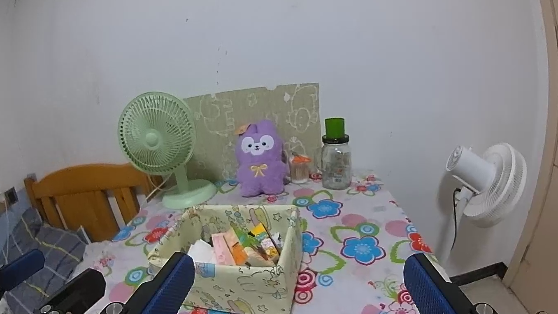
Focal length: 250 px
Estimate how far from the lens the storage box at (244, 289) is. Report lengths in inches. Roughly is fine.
The camera is 11 in from the storage box at (244, 289).
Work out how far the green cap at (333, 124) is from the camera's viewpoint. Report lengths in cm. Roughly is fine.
Approximately 62 cm.
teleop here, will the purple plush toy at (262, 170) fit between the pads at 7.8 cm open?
no
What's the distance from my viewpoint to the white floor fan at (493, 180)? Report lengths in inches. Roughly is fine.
About 24 in.
